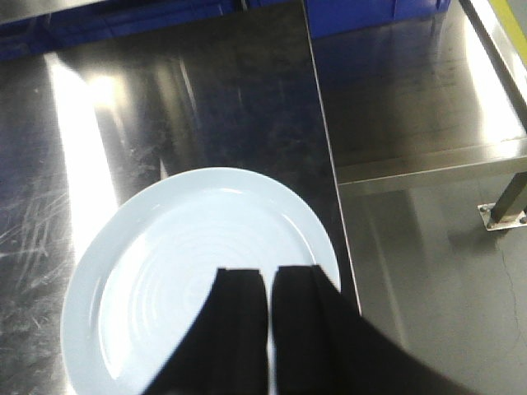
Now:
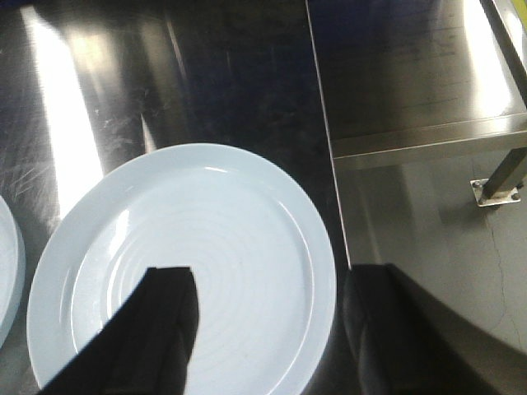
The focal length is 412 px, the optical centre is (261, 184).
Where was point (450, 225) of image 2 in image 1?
[460, 250]
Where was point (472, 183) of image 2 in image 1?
[479, 207]
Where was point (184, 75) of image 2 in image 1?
[201, 108]
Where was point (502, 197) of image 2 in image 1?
[510, 221]
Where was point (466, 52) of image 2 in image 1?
[466, 81]
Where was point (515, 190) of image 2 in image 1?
[522, 214]
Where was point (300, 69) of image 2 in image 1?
[305, 101]
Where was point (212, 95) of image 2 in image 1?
[226, 126]
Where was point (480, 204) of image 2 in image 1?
[488, 228]
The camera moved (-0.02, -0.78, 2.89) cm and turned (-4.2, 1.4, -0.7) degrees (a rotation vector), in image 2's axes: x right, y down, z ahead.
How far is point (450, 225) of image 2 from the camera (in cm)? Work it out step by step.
Same point in image 1: (460, 250)
Lens distortion: small
With the camera's turn undone = (460, 250) rotated by (4.2, -1.4, 0.7) degrees = (445, 221)
Shift in x = 445 - 450 = -5 px, too small to triangulate
Estimated depth ≈ 105.4 cm
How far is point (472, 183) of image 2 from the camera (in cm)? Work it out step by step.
Same point in image 1: (479, 207)
Lens distortion: small
With the camera's turn undone = (479, 207) rotated by (4.2, -1.4, 0.7) degrees = (466, 179)
Shift in x = 466 - 472 = -6 px, too small to triangulate
Estimated depth ≈ 105.8 cm
